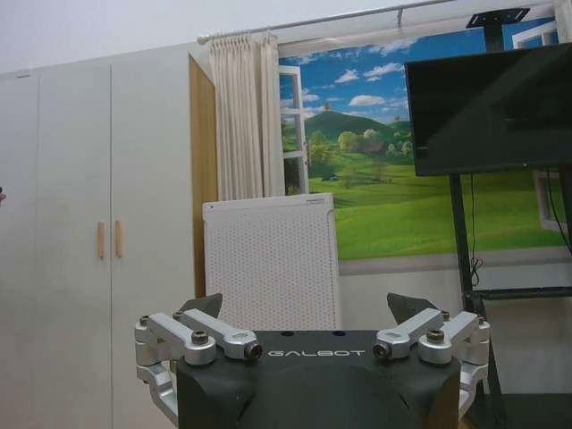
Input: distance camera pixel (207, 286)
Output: ~1.48 metres
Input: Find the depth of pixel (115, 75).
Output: ~1.63 metres
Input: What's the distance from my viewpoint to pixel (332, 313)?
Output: ~1.38 metres
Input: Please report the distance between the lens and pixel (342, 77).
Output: ~1.98 metres
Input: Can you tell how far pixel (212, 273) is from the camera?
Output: ~1.47 metres
